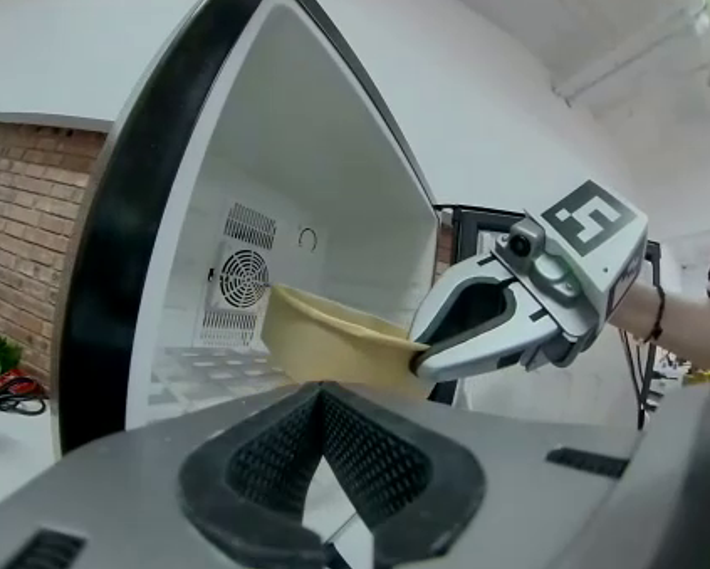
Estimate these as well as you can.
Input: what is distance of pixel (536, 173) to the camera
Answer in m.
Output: 1.107 meters.
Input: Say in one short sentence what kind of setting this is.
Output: It is an indoor room with white walls, a section of brick wall and an open white-lined compartment that looks like a small fridge.
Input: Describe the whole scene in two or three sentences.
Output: A white and grey gripper with a black-and-white square marker on it holds the rim of a pale yellow, basin-like container in front of an open white-lined compartment with a round fan grille at the back. Another grey gripper with dark textured pads fills the foreground. Part of a person's arm is visible at the right, and there is a brick wall at the left.
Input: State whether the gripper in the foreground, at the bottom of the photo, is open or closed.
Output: Mostly closed, with its tips together or nearly so.
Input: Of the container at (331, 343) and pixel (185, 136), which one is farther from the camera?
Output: The container at (331, 343).
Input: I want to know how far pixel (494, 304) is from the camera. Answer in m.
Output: 0.208 meters.
